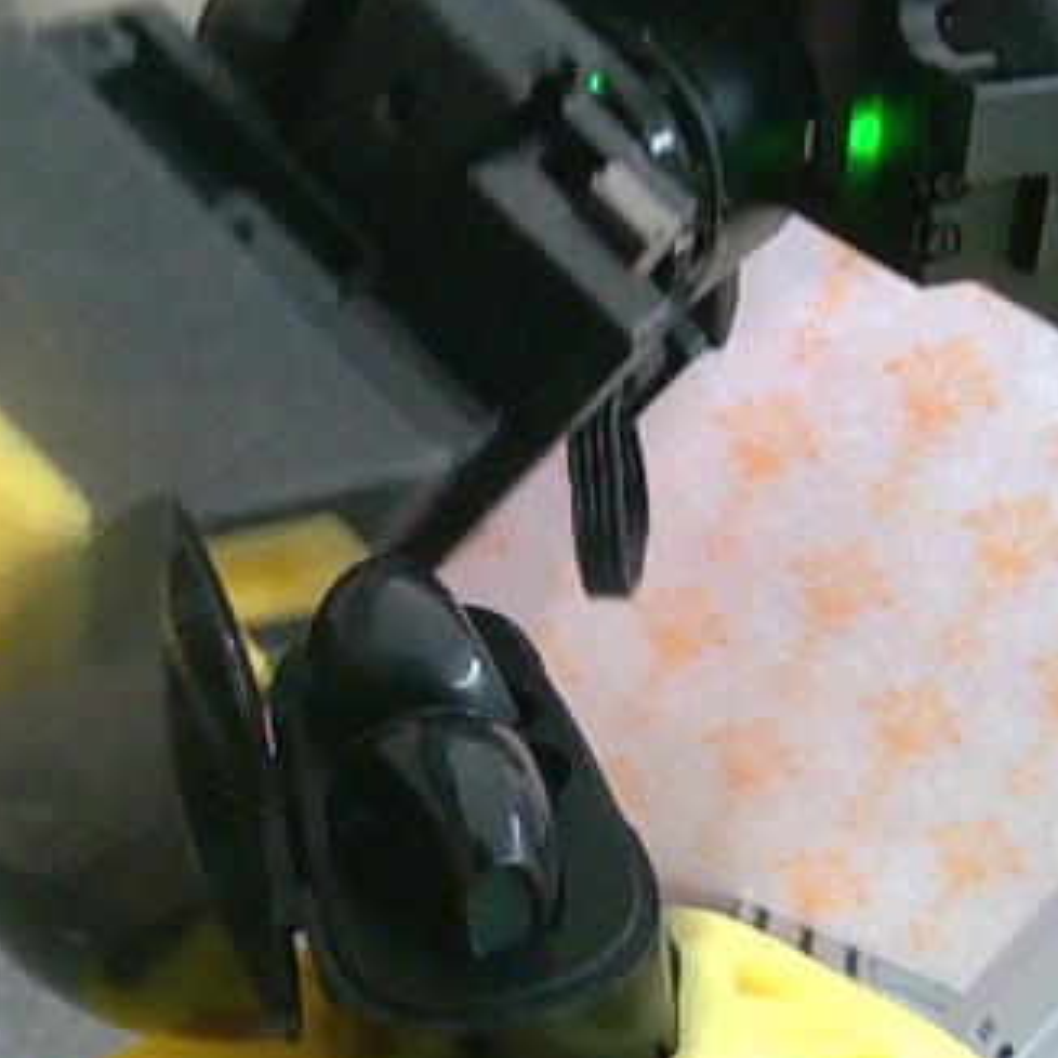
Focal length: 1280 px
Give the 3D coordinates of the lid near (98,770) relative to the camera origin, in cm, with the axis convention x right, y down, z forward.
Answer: -1.8, 1.1, 6.1
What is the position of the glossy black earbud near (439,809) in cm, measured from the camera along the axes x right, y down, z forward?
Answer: -0.2, 1.4, 6.8
